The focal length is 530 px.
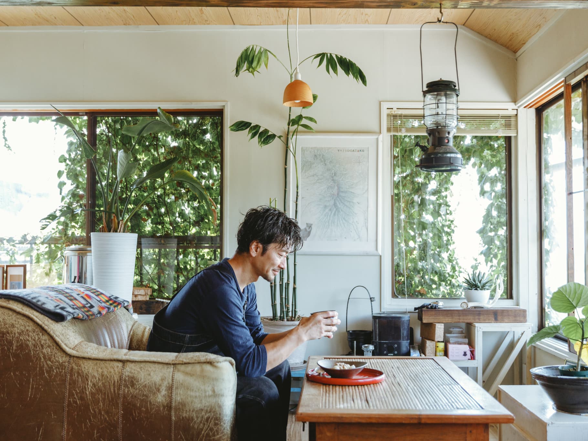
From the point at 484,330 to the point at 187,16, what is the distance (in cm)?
301

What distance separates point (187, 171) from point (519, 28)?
242cm

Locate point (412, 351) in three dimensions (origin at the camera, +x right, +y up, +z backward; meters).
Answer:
(0.79, -0.87, -3.53)

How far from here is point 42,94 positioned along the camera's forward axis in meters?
3.99

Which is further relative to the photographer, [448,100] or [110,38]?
[110,38]

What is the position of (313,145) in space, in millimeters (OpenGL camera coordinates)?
(140, 543, -3861)

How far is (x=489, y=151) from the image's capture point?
3926mm

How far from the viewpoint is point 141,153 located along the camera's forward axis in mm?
4080

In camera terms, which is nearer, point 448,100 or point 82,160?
point 448,100

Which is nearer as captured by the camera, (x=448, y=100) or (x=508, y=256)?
(x=448, y=100)

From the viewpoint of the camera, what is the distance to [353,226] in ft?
12.6

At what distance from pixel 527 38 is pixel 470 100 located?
0.55m

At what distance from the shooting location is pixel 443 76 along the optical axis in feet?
12.7

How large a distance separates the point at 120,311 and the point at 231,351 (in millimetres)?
672

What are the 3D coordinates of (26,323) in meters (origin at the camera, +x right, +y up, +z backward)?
(-0.82, -0.31, -1.64)

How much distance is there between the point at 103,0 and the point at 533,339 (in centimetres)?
231

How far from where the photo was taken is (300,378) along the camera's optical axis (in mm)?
3387

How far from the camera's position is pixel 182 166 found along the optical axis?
407 cm

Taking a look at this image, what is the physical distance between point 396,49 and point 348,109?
0.57 metres

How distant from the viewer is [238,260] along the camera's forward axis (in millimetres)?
2087

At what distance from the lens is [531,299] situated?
3.73 meters
